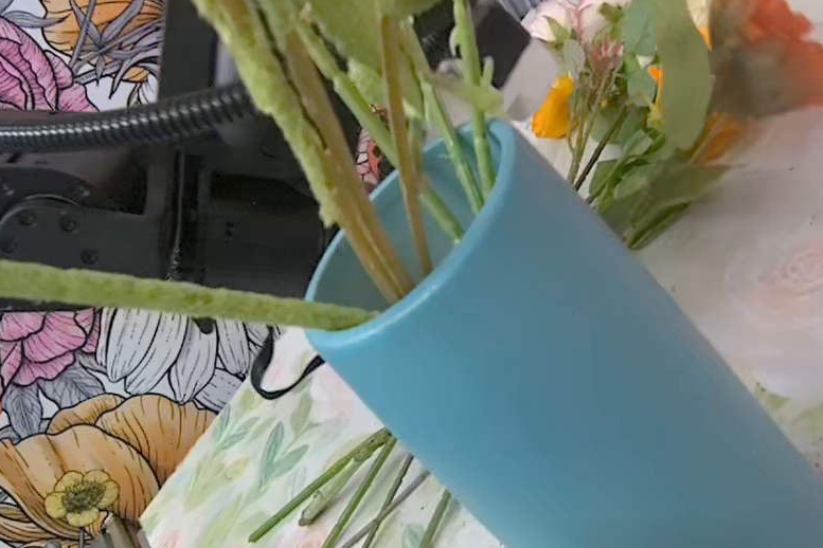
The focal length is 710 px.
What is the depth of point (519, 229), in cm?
15.3
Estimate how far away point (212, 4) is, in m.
0.11
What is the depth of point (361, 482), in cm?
49.2
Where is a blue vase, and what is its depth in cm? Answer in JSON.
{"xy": [604, 419], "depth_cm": 17.2}
